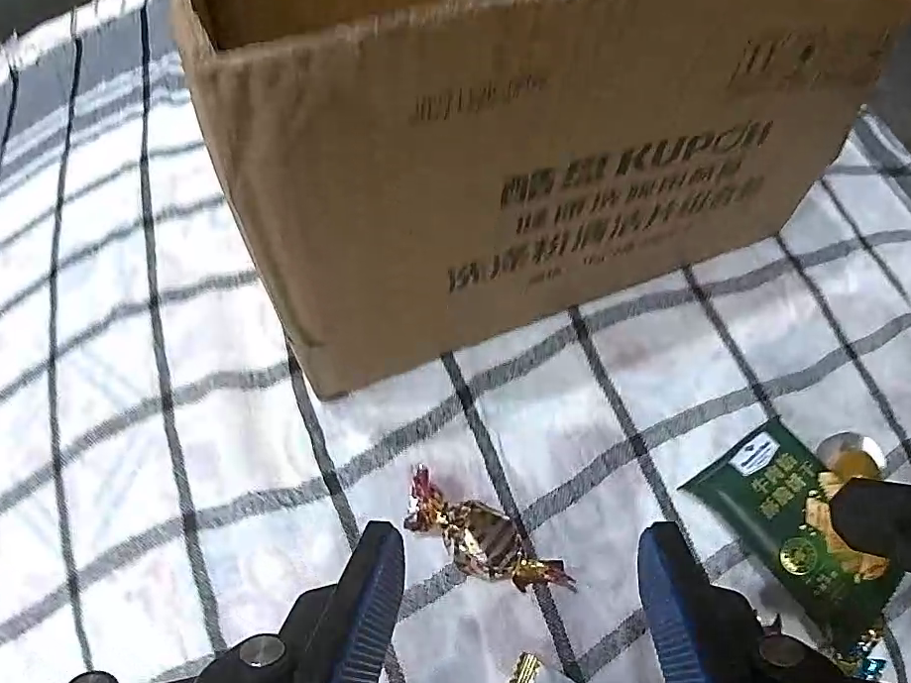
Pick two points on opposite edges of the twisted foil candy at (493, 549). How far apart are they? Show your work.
True size ≈ 5.5 cm
Endpoints: (412, 500), (549, 583)
Apparent size = √((549 − 412)² + (583 − 500)²) = 160 px
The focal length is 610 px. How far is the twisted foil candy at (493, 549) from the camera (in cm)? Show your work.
Depth = focal length × true size / apparent size = 610 × 5.5 / 160 = 21.0 cm
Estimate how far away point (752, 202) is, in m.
0.237
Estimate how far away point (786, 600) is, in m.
0.204
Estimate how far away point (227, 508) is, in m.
0.203
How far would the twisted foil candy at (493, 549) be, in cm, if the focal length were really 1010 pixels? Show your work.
Depth = focal length × true size / apparent size = 1010 × 5.5 / 160 = 34.7 cm
